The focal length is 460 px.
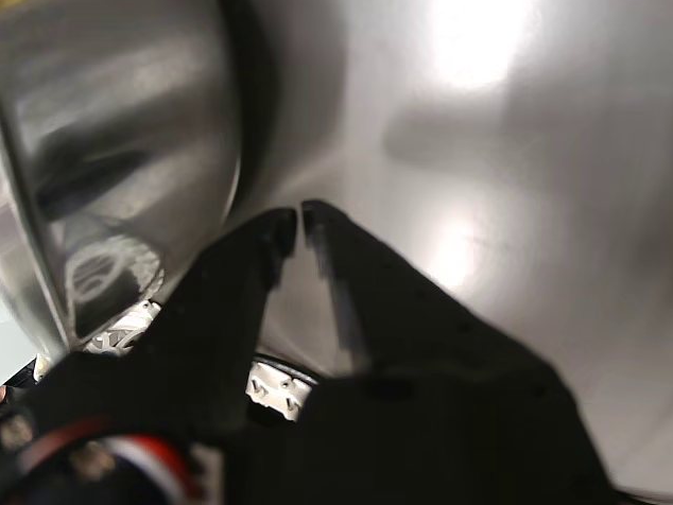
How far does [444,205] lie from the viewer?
0.479ft

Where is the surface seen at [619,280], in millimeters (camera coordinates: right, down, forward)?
(91, 9, 123)

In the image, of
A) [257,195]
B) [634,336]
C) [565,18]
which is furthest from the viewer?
[257,195]

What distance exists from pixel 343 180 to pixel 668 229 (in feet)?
0.376

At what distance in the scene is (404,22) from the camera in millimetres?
118

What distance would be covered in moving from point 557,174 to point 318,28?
3.42 inches

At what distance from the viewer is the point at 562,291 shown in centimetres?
13.7

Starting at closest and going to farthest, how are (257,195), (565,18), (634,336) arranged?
(565,18), (634,336), (257,195)

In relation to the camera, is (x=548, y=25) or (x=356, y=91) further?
(x=356, y=91)

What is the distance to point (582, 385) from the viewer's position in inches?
5.92

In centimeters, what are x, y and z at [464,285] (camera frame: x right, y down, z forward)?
(4.6, 1.2, 15.9)

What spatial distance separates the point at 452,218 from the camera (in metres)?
0.147

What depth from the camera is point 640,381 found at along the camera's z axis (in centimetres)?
13.4

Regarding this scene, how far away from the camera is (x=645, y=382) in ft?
0.434

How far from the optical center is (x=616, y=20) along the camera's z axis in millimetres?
85

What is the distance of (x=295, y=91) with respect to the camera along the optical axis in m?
0.152

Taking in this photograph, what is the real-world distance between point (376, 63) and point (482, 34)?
36mm

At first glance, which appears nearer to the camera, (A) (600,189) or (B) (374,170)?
(A) (600,189)

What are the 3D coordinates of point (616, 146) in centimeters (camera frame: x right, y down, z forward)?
(7.8, -2.9, 10.4)

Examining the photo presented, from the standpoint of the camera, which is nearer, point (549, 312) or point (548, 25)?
point (548, 25)

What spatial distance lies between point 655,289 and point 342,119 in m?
0.120

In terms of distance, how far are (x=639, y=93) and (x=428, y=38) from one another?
0.063 meters

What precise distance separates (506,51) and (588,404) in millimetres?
137
